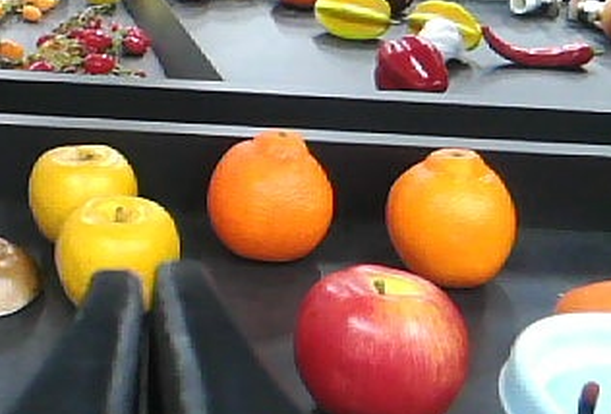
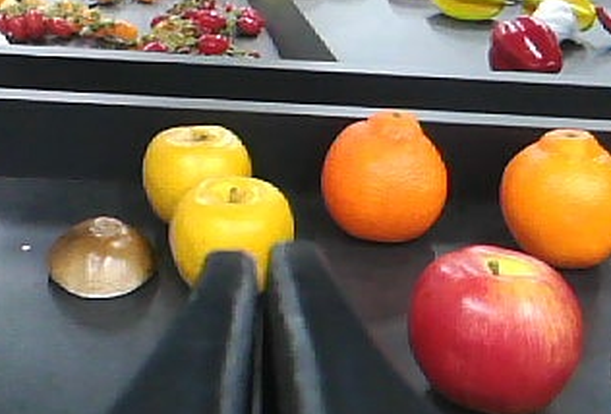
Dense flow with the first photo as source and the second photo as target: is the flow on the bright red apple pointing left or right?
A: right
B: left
A: right
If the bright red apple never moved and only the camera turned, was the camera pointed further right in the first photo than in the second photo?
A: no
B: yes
B: yes
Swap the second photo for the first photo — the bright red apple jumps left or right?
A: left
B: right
A: left
